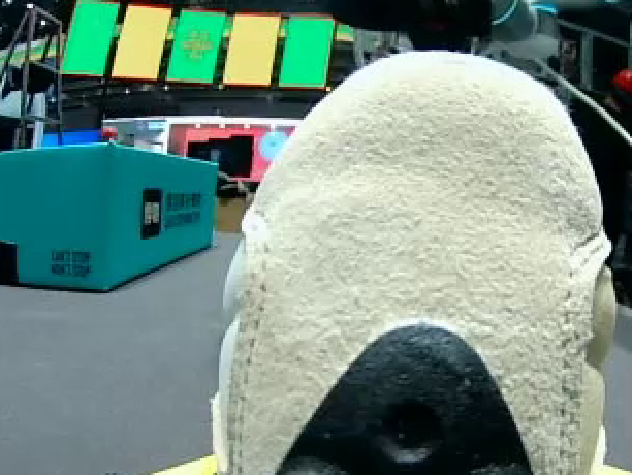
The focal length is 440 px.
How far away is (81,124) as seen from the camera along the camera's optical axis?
548.7cm

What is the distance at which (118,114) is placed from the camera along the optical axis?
214.84 inches

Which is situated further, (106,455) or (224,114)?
(224,114)

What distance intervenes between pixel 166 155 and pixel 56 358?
0.322 meters

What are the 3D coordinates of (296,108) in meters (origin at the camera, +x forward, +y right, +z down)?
(5.340, -0.295, -1.612)

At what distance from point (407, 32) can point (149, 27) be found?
6.285 m

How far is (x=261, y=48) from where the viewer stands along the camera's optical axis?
16.938ft

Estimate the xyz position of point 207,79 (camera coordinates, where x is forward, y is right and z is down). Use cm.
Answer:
(531.1, -146.8, -204.2)

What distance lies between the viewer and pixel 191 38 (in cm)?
528.0

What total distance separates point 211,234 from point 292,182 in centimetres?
68.8

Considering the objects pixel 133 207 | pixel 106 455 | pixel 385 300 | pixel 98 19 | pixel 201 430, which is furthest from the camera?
pixel 98 19

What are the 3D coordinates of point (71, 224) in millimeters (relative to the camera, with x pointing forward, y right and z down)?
(385, -244, -22)

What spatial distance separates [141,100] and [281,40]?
78.61 inches

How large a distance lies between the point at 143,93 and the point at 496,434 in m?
6.206

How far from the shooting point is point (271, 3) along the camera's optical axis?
515.5cm

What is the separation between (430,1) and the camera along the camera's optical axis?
0.234 metres

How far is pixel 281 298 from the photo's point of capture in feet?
0.194

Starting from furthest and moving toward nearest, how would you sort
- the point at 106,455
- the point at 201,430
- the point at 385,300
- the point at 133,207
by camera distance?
the point at 133,207, the point at 201,430, the point at 106,455, the point at 385,300

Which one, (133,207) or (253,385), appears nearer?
(253,385)

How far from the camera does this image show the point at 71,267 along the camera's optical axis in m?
0.389

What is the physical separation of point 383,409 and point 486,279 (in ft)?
0.069

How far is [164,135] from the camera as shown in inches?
213.72

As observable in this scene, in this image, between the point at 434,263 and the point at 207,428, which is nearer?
the point at 434,263
